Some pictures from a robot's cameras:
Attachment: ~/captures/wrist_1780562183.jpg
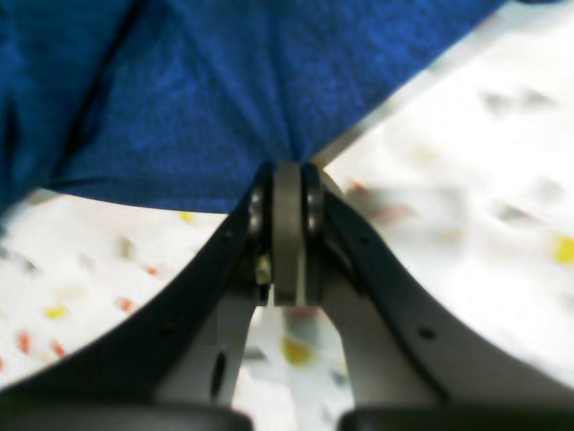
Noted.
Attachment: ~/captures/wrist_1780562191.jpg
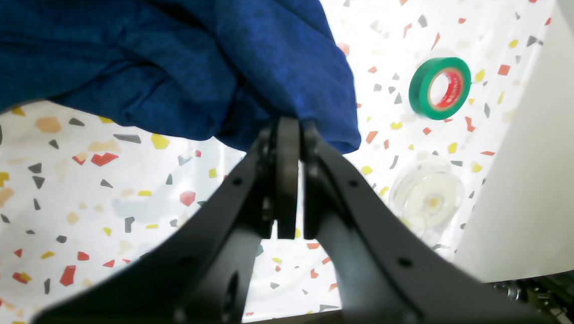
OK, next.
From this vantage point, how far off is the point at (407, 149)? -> 0.268 metres
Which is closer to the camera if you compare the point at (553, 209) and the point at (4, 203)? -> the point at (4, 203)
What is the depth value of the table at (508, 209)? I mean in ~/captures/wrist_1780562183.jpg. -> 0.104 metres
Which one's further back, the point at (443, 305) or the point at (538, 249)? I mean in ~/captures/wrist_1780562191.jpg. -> the point at (538, 249)
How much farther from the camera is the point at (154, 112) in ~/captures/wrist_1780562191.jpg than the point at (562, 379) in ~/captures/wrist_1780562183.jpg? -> 0.067 metres
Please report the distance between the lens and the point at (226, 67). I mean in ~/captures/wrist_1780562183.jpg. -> 0.106 metres
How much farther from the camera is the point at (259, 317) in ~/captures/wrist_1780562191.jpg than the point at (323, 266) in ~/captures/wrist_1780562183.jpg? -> 0.198 metres
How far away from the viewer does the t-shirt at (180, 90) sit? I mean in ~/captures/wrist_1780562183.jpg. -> 0.121 metres
